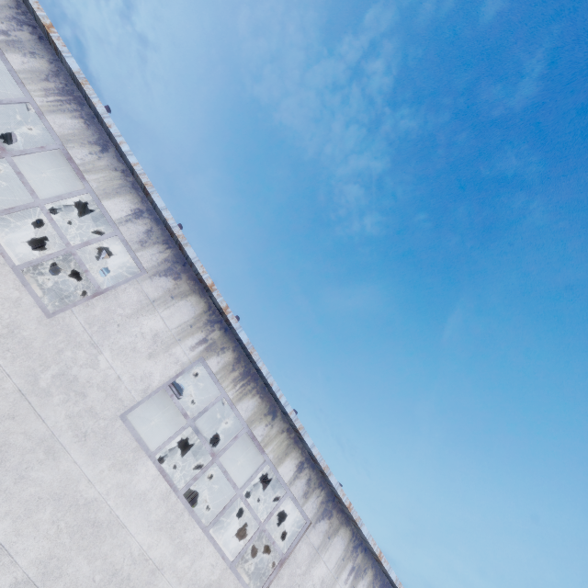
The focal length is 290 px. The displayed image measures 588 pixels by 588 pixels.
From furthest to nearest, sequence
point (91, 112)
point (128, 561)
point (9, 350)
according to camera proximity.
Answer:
1. point (91, 112)
2. point (128, 561)
3. point (9, 350)

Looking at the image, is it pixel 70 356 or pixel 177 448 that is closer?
pixel 70 356

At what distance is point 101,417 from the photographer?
19.7 feet

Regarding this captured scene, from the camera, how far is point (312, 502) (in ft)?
27.2

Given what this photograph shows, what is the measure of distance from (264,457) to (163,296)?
4.94 m

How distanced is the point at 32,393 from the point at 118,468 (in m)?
2.19

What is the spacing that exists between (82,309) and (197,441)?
1644cm

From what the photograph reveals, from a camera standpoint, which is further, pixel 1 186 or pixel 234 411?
pixel 1 186

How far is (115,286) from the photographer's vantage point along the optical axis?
21.8ft

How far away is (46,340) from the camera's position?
18.9 feet

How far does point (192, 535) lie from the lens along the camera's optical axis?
6.48 m

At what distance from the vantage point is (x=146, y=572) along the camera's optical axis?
232 inches

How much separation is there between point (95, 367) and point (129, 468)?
2.21 meters

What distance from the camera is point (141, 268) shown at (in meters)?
7.04

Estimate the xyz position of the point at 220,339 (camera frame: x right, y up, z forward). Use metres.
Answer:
(-1.92, -1.20, 7.73)

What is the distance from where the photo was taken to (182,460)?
21016 millimetres

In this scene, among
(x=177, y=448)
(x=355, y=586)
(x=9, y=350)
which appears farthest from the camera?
(x=177, y=448)

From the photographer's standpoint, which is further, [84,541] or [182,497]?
[182,497]

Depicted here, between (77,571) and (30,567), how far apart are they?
0.75m

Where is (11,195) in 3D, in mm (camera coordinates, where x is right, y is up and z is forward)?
(-17867, 6246, 18594)

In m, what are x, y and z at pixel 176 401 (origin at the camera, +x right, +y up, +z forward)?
(-2.75, -2.51, 6.90)

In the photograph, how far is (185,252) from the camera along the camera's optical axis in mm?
7359

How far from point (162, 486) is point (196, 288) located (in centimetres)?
451
